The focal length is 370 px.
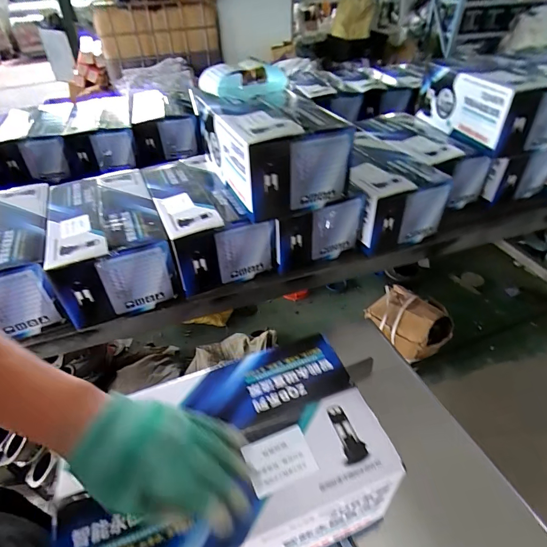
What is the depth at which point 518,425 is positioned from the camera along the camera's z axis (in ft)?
4.479

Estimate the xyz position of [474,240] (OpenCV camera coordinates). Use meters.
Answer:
(0.591, -0.098, 1.086)

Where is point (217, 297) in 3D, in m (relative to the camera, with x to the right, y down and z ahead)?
(-0.134, 0.058, 0.874)

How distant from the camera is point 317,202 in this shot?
2.673ft

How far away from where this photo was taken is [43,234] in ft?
2.545

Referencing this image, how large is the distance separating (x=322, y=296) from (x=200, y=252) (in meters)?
1.219

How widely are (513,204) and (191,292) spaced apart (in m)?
1.060

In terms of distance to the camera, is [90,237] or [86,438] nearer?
[86,438]

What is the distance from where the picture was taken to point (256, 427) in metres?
0.479

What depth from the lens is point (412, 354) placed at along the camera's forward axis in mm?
1487

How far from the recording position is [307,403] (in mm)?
507

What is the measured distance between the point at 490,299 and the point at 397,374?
4.918 feet

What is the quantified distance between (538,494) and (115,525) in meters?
1.379

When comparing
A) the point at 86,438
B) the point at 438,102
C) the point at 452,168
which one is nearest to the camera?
the point at 86,438

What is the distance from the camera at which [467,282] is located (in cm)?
205.9

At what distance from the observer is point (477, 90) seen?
3.354ft

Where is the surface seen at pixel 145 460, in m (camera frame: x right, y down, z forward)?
(-0.107, 0.156, 0.308)

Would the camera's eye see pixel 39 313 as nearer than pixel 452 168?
Yes

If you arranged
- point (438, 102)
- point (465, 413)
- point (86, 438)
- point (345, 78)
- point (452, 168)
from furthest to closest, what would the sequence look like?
point (345, 78) → point (465, 413) → point (438, 102) → point (452, 168) → point (86, 438)

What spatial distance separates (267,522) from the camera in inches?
15.87

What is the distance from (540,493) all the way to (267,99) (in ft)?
4.847

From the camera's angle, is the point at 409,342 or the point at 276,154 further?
the point at 409,342

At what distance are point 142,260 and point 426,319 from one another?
113.3cm
